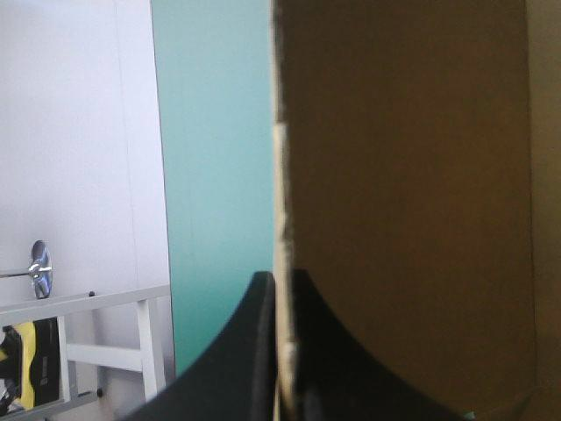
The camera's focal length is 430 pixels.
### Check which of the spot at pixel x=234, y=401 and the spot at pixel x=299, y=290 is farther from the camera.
The spot at pixel x=299, y=290.

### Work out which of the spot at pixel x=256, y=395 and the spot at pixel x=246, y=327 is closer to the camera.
The spot at pixel x=256, y=395.

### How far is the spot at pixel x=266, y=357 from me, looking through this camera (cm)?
8 cm.

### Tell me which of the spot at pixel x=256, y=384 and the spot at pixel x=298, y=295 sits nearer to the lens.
The spot at pixel x=256, y=384.

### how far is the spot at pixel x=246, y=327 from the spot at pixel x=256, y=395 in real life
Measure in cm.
2 cm.

